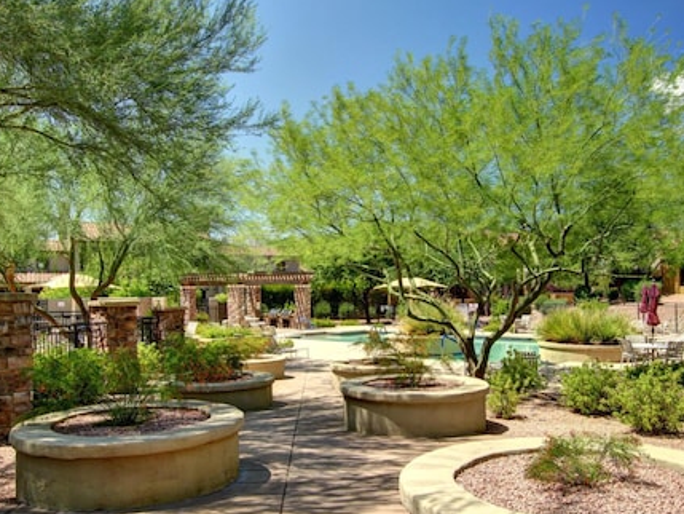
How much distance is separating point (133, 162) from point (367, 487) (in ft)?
14.4

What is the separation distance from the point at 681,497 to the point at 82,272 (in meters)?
19.5

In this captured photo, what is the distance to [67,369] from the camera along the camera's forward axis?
8272mm

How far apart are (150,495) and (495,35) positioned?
762cm

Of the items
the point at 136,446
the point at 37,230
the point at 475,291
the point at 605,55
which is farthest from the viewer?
the point at 37,230

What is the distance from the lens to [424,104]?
9520 mm

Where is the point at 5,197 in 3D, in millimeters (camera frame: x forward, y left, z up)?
(11951, 6034, 1067)

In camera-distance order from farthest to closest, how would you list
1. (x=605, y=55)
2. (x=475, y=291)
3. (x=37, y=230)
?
(x=37, y=230) → (x=475, y=291) → (x=605, y=55)

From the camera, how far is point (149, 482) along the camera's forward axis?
5075mm

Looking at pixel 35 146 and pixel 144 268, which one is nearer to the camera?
pixel 35 146

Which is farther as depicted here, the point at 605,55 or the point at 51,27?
the point at 605,55

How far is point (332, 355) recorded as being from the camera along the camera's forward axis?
19.5m

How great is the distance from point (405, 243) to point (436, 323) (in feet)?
4.75

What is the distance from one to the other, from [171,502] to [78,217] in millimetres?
10489

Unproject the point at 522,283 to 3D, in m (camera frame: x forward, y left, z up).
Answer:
(10.16, -2.83, -0.42)

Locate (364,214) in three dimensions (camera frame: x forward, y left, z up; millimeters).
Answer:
(10132, -350, 651)

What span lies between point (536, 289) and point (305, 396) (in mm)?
4359

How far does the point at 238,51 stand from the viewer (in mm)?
7782

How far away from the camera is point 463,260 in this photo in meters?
11.0

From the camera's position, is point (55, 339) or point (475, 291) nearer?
point (475, 291)

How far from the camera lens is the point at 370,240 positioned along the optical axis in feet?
34.4

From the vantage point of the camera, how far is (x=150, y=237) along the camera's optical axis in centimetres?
1419

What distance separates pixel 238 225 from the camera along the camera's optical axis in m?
14.7
